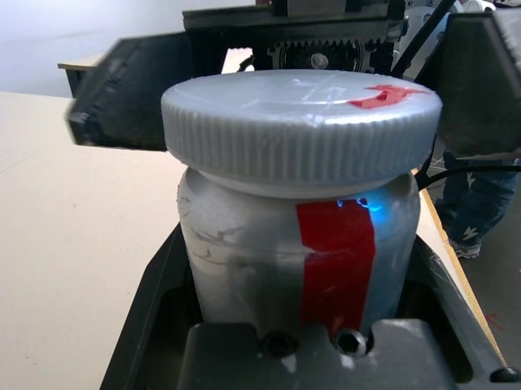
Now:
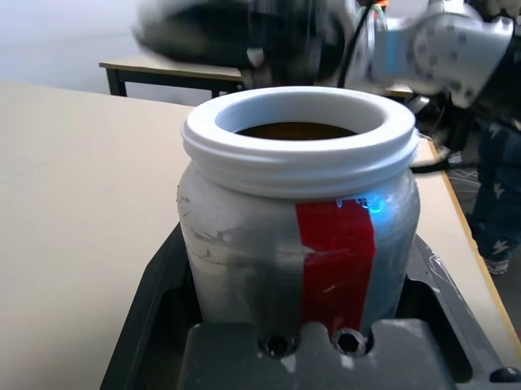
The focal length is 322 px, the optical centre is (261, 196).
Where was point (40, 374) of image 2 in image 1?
out of view
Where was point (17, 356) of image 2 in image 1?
out of view
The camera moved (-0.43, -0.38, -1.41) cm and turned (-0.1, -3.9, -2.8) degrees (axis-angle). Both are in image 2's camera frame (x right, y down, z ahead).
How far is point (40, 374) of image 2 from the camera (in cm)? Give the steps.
Match in image 1: out of view, so can't triangulate
Estimated depth ≈ 19.7 cm
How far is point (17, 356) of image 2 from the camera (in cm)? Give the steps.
Match in image 1: out of view, so can't triangulate
Estimated depth ≈ 20.5 cm
